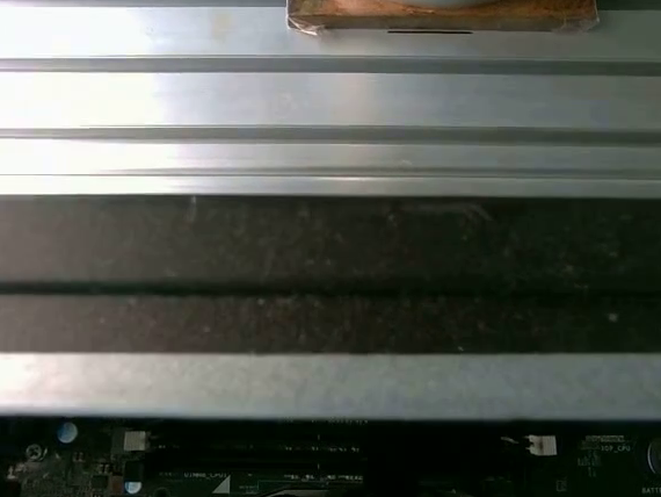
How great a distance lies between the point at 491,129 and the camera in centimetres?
22.9

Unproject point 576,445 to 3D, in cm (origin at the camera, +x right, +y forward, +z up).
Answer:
(9.5, 17.4, -7.6)

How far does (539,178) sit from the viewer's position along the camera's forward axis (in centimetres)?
22.4

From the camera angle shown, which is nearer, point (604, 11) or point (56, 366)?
point (56, 366)

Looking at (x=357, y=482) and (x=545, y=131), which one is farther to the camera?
(x=545, y=131)

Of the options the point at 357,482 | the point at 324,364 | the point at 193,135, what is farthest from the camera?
the point at 193,135

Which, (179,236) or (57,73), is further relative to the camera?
(57,73)

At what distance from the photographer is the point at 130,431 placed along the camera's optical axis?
0.523 feet

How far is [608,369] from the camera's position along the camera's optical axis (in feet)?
0.12

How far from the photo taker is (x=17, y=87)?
233 millimetres

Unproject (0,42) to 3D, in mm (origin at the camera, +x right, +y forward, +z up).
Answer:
(-173, 239, 108)

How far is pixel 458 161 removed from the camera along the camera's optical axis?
226mm

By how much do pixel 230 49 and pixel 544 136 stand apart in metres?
0.17

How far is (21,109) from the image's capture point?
0.23 metres

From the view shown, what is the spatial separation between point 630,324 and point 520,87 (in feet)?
0.74

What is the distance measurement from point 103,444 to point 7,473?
0.04 metres

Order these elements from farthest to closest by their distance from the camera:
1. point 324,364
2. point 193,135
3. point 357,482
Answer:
point 193,135
point 357,482
point 324,364

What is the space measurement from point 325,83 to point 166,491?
0.643ft

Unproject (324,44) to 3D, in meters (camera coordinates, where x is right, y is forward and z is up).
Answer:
(-0.003, 0.238, 0.105)

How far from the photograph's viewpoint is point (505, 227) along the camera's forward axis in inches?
1.50

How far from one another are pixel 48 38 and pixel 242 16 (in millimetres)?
103

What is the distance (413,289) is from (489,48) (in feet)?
0.78

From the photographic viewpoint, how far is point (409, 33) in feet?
0.79
